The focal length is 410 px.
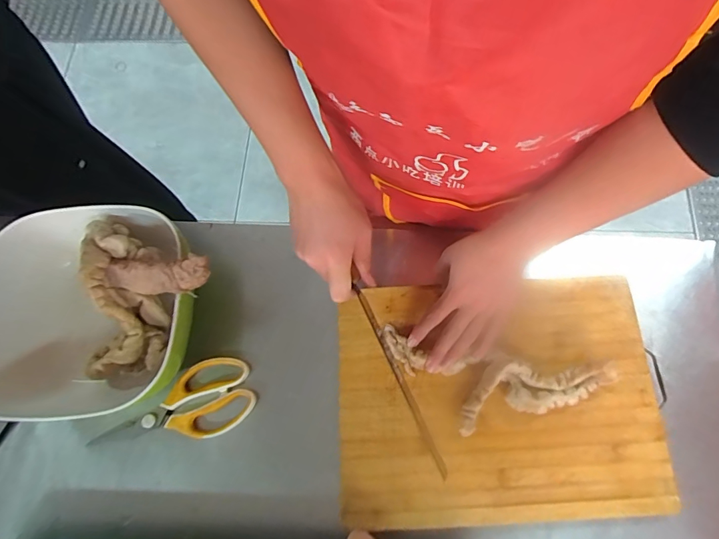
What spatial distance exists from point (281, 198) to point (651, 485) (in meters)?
1.357

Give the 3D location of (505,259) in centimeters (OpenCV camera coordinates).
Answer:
(15.8, -1.0, 42.9)

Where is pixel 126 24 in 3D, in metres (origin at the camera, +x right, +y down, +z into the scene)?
(-1.001, -1.068, 1.909)

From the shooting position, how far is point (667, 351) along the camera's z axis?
0.484 metres

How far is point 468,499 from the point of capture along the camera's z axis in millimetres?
452

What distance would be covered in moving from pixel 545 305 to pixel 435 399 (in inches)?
7.36

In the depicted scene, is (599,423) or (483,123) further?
(599,423)

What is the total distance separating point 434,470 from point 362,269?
9.74 inches

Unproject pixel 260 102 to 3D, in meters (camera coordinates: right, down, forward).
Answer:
(-0.084, -0.146, 0.371)

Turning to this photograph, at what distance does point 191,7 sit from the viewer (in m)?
0.340

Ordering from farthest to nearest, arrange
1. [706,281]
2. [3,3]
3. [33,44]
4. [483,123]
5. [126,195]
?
[126,195] > [33,44] > [3,3] > [706,281] > [483,123]

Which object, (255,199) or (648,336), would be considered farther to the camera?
(255,199)

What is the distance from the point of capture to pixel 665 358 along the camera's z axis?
480 millimetres

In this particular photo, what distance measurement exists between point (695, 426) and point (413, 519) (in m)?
0.356

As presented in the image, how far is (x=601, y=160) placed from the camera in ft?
1.118

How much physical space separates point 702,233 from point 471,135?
1.557 m

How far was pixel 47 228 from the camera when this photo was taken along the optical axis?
1.841ft

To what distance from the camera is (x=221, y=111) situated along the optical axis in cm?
167.3

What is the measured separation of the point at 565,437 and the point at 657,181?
0.992 ft

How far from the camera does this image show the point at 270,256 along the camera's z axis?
23.58 inches

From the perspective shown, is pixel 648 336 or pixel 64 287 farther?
pixel 64 287

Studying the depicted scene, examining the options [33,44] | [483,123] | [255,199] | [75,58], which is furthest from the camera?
[75,58]

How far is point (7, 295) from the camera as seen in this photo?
0.543m
